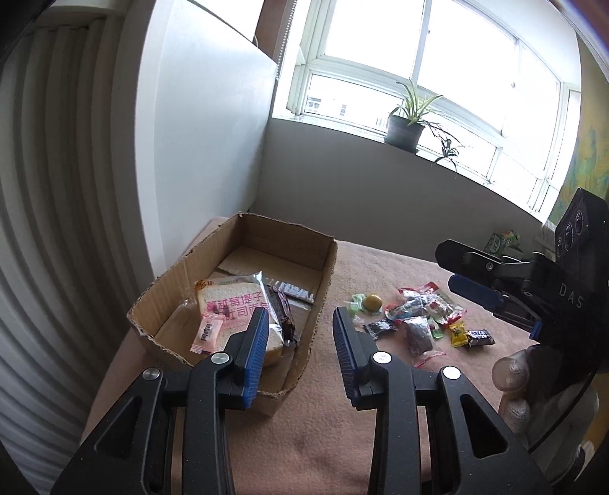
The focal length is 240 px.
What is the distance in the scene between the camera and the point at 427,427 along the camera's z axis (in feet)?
0.593

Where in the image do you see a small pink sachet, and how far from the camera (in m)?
(208, 331), 0.203 m

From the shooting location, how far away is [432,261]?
1.000 meters

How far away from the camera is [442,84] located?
115.6 centimetres

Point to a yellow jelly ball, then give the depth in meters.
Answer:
[372,302], 0.332 meters

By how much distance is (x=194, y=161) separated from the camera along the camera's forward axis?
1.091 feet

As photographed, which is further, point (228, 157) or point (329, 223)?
point (329, 223)

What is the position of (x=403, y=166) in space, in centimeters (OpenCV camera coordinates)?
(37.3, -30.3, 79.3)

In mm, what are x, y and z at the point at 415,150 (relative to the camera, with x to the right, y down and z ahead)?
(429, -376, 786)

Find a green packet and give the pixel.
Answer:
[500,241]

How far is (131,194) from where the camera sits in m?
0.202

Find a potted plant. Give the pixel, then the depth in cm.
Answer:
(405, 131), 72.8 cm

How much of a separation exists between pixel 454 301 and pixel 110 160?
0.584 m

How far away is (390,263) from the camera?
17.77 inches

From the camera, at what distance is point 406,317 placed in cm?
30.9

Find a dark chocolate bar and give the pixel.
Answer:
(282,312)

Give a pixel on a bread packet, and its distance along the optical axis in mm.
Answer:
[233, 301], 240 mm

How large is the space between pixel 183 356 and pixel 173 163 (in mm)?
245

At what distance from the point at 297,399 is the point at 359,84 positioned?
5.439ft

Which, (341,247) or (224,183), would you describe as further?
(224,183)

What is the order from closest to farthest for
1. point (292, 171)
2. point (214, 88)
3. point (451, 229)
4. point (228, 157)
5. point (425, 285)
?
1. point (214, 88)
2. point (425, 285)
3. point (228, 157)
4. point (292, 171)
5. point (451, 229)

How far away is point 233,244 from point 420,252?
88.3 centimetres

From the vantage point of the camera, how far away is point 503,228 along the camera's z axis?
2.851ft
